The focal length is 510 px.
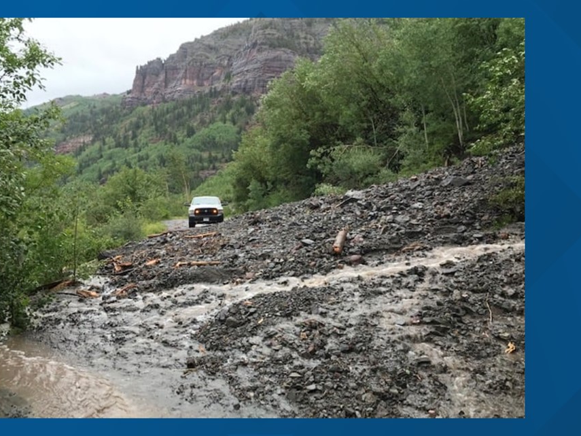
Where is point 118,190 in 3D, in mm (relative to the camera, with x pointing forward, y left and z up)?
(43213, 14797, 2342)

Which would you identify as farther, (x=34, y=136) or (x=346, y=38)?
(x=346, y=38)

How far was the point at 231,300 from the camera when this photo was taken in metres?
9.63

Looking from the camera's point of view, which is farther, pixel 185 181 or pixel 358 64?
pixel 185 181

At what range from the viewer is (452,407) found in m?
5.71

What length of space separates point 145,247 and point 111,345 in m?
8.52

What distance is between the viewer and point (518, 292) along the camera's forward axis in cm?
859

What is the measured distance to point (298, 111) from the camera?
3092 cm

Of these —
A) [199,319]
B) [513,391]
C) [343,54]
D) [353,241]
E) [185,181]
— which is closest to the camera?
[513,391]

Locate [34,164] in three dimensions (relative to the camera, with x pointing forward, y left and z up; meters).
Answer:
(11.05, 5.68, 1.20)

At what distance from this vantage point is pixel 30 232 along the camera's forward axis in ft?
25.8

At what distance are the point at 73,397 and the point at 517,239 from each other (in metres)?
9.60

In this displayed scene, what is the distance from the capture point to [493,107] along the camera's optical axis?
10.4 meters

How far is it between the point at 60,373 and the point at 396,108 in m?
24.1

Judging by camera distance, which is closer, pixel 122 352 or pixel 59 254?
pixel 122 352

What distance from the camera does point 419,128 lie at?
24.6 m

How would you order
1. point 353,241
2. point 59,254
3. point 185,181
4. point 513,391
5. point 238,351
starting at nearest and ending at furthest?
point 513,391, point 238,351, point 59,254, point 353,241, point 185,181

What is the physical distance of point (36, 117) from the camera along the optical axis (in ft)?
29.8

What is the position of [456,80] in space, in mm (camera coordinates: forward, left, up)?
(21490, -6823, 5642)

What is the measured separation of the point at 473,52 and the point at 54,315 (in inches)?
779

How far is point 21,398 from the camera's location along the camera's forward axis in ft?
19.3

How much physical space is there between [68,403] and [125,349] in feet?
5.77

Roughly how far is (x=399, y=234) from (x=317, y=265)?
98.5 inches
